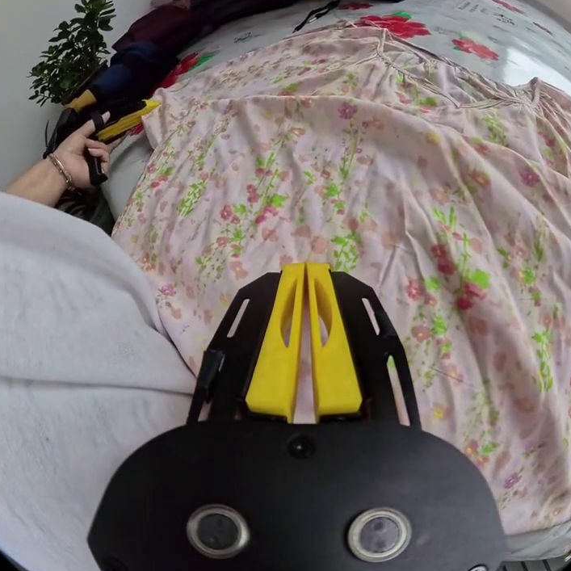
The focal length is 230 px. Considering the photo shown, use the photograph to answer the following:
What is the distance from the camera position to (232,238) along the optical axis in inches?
11.28

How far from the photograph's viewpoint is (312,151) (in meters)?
0.28

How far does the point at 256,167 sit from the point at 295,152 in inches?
2.40

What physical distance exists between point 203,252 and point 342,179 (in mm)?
203

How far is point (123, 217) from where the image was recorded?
371mm

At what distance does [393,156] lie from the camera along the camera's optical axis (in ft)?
0.76

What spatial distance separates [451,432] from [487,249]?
0.632 ft

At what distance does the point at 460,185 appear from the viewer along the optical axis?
0.19m

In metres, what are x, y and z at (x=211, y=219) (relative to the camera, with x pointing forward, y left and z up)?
(0.306, 0.107, 0.093)

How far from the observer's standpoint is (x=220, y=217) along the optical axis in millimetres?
301

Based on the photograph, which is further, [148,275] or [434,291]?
[148,275]

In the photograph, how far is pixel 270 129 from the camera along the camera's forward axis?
307 mm

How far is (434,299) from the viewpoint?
0.649 ft

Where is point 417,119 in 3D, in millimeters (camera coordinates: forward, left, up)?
(205, -164, 204)

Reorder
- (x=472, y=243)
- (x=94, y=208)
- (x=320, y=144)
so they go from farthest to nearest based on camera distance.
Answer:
(x=94, y=208) → (x=320, y=144) → (x=472, y=243)

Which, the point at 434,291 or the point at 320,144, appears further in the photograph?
the point at 320,144

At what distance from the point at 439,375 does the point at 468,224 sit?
0.16m

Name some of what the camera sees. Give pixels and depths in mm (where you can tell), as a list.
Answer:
- pink floral short sleeve [388,158]: 235 mm
- plant [69,48]
